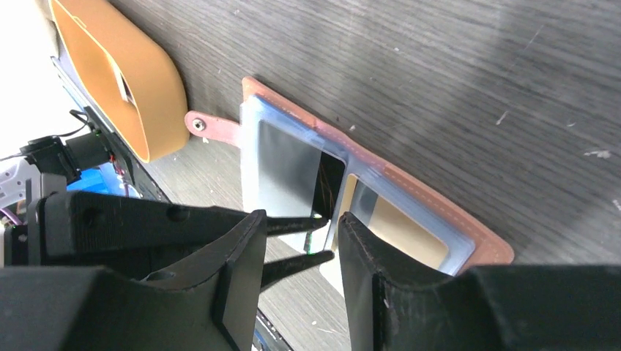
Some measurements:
(1) What's the along-axis gap between the gripper tips and the oval wooden tray located at x=126, y=69 (cm)? Tell me briefly.
Solution: Approximately 12.3 cm.
(2) side-to-side offset of the oval wooden tray located at x=126, y=69 from fingertips
(in cm) Reply in plain English.
Solution: Roughly 12.6 cm to the left for the oval wooden tray located at x=126, y=69.
